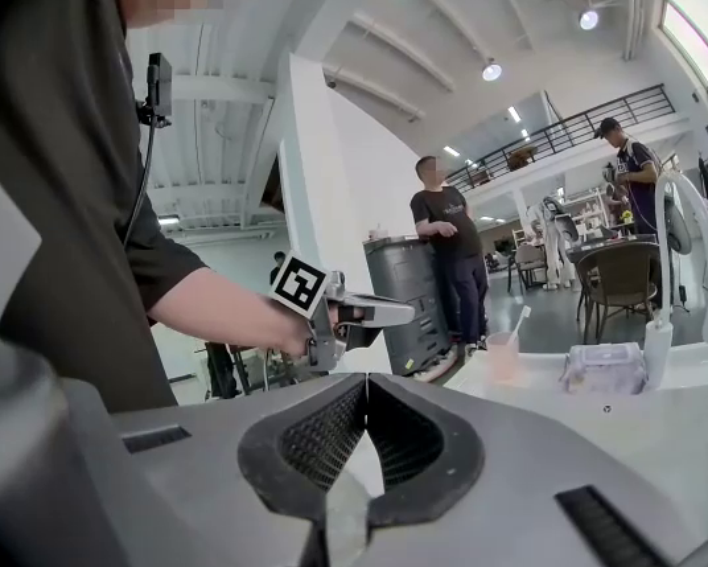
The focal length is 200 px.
(1) Has pixel 470,169 got more than 10 meters of space between it and the camera? (Y/N)
Solution: N
(2) What's the distance to pixel 448,99 from the camera position? Give it in m. Reply in plain English.
Solution: 4.40 meters from the camera.
(3) How much further away from here is pixel 270,261 than pixel 340,283? Give it in m. Reply in plain English.
Solution: 3.82 meters farther.
(4) From where this photo was taken, how far away is pixel 501,196? Give it in m. Reply in plain English.
Solution: It's about 4.44 meters away.
